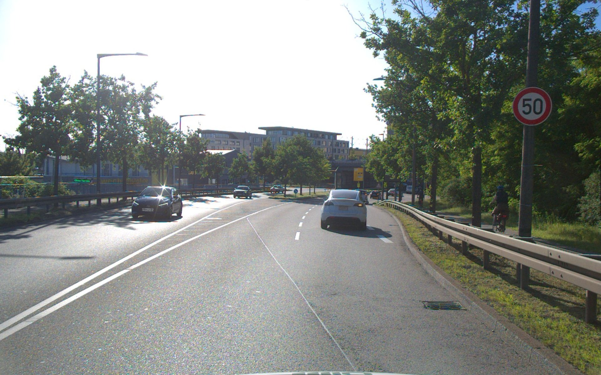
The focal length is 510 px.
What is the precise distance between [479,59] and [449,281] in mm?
5471

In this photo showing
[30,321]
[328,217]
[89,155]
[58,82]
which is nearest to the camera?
[30,321]

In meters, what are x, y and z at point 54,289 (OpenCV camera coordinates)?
(-3.75, 1.49, 7.56)

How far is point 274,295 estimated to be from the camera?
295 inches

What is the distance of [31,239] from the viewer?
45.5 feet

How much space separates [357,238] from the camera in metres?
17.4

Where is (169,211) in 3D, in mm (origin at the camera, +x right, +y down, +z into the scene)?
(-6427, 1201, 23833)

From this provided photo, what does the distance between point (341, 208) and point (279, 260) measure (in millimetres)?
8869

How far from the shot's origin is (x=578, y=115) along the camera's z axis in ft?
79.6

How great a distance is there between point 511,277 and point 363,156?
63441 millimetres

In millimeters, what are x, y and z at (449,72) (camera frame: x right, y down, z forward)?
(3601, -2668, 12638)

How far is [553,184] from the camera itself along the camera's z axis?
1148 inches

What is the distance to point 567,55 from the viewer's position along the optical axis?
10408mm

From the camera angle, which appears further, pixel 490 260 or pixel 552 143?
pixel 552 143

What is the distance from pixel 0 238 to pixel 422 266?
11325 millimetres

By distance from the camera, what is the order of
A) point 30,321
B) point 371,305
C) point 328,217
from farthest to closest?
point 328,217
point 371,305
point 30,321

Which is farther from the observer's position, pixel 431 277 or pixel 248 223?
pixel 248 223

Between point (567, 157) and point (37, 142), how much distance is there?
1142 inches

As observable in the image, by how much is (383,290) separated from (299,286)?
1.36 m

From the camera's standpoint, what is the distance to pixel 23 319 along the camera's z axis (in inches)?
229

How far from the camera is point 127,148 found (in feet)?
114

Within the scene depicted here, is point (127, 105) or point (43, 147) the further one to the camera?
point (127, 105)

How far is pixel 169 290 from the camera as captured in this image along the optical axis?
7.67 m
